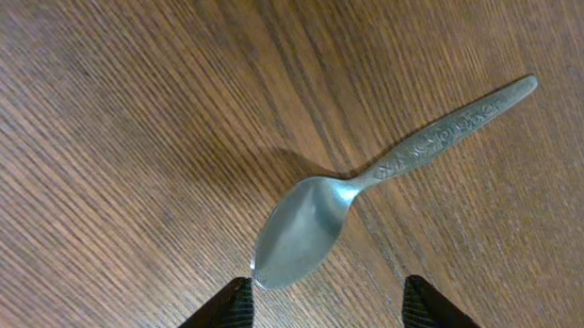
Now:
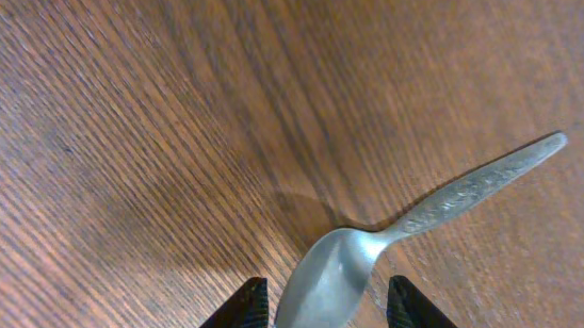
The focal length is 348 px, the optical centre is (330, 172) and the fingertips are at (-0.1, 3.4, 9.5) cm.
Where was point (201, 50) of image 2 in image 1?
out of view
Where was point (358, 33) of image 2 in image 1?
out of view
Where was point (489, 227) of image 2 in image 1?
[477, 163]
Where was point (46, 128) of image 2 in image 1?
[65, 52]
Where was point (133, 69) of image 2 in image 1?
out of view
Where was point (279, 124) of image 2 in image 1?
[279, 55]
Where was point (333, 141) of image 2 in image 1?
[330, 73]
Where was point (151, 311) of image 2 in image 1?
[165, 223]
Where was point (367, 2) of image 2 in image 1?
out of view
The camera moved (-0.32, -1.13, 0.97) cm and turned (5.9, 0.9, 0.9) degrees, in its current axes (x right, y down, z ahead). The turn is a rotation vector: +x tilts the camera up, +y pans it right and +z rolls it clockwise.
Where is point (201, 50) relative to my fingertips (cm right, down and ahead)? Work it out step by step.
Same point in image 1: out of view, so can't triangulate
Depth by eye: about 9.7 cm
Right of the camera = (x - centre x) * depth / focal length = (201 - 330) * 9.7 / 348 = -3.6 cm
Down from the camera = (y - centre y) * depth / focal length = (50 - 172) * 9.7 / 348 = -3.4 cm
From the fingertips = (right, down, depth) - fingertips = (-3.6, -3.4, 9.7) - (-0.1, 3.4, 9.5) = (-3.5, -6.8, 0.2) cm
If I closed now, would that point be between the fingertips? no
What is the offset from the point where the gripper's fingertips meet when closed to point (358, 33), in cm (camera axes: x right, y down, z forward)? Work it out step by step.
Same point in image 1: out of view, so can't triangulate
Depth by eye: about 11.1 cm
Right of the camera = (x - centre x) * depth / focal length = (358 - 330) * 11.1 / 348 = 0.9 cm
Down from the camera = (y - centre y) * depth / focal length = (33 - 172) * 11.1 / 348 = -4.4 cm
From the fingertips = (right, down, depth) - fingertips = (0.9, -4.4, 11.1) - (-0.1, 3.4, 9.5) = (1.0, -7.8, 1.6) cm
If I closed now, would that point be between the fingertips? no
